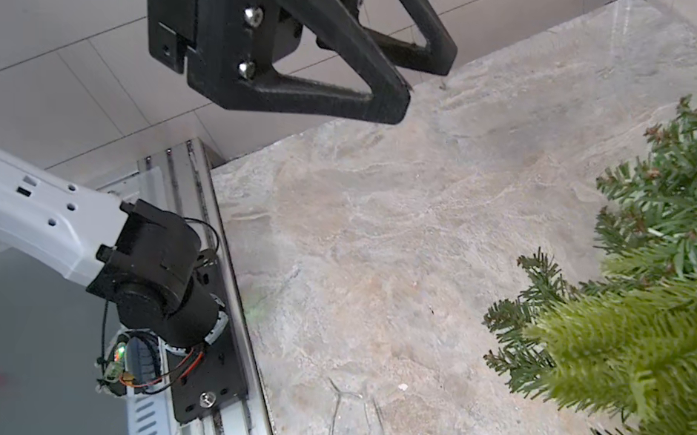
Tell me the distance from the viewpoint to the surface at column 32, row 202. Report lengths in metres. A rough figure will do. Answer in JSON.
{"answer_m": 0.45}

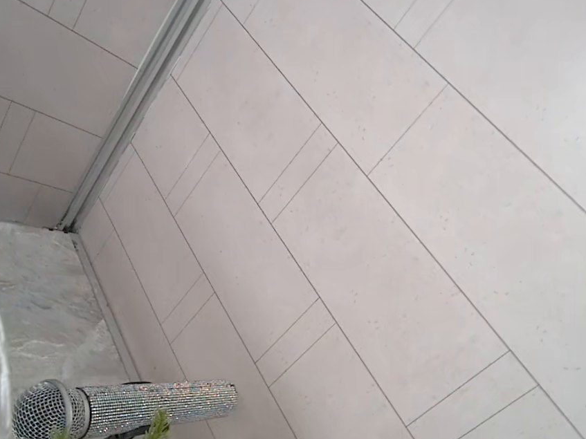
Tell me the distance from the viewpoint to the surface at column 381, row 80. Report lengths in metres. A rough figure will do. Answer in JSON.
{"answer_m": 0.57}

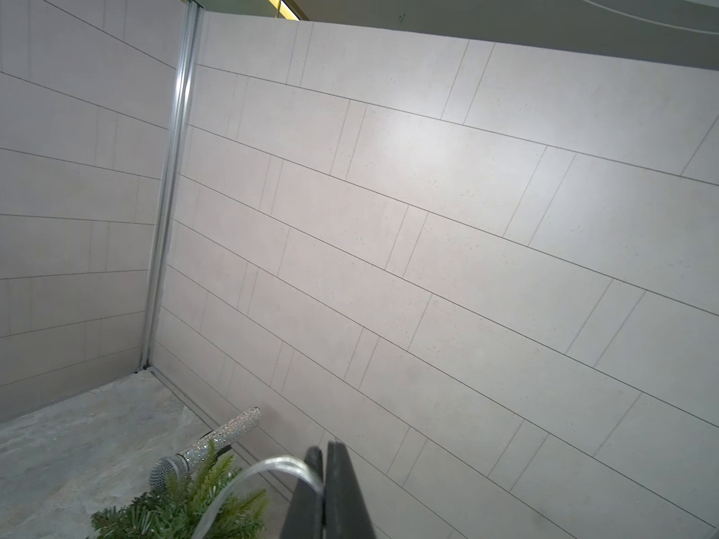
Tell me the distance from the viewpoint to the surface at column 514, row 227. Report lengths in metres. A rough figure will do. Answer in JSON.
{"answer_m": 0.51}

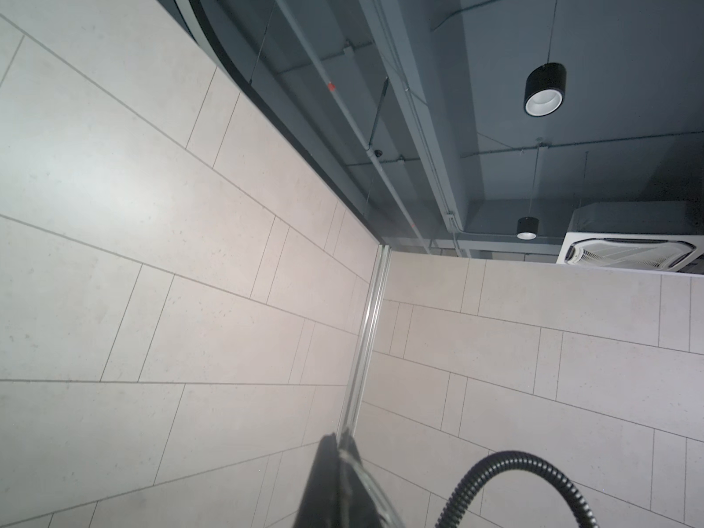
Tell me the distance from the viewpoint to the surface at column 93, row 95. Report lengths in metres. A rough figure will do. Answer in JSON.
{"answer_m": 0.27}

